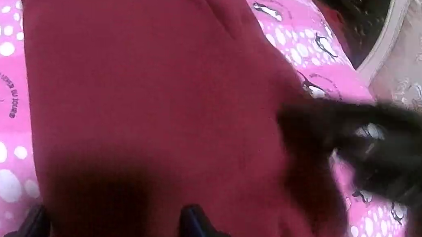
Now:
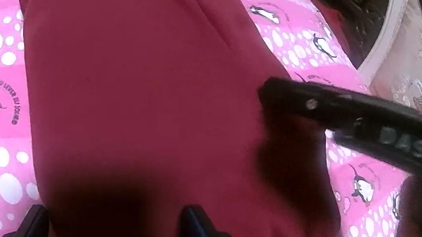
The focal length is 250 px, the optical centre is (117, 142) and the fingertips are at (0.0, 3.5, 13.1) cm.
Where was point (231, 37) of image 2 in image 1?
[237, 33]
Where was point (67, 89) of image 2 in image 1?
[72, 81]
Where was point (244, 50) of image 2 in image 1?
[249, 46]
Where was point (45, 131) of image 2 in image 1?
[45, 125]
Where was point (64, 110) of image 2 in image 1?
[68, 104]
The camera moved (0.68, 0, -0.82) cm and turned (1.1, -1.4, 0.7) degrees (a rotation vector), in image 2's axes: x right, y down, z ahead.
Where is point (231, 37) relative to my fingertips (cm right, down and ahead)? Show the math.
Match in image 1: (237, 33)
Lens distortion: too large to triangulate
Depth ≈ 15.8 cm
Right of the camera ≈ 8.3 cm
Down from the camera ≈ -7.7 cm
From the fingertips = (right, down, depth) - fingertips = (8.3, -7.7, 15.8) - (0.0, 3.5, 13.1) = (8.3, -11.2, 2.7) cm
Between the fingers? no
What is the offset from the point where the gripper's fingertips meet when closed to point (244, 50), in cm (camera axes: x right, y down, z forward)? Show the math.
Match in image 1: (249, 46)
Lens distortion: too large to triangulate
Depth ≈ 15.5 cm
Right of the camera ≈ 9.1 cm
Down from the camera ≈ -6.6 cm
From the fingertips = (right, down, depth) - fingertips = (9.1, -6.6, 15.5) - (0.0, 3.5, 13.1) = (9.1, -10.1, 2.4) cm
Between the fingers? no
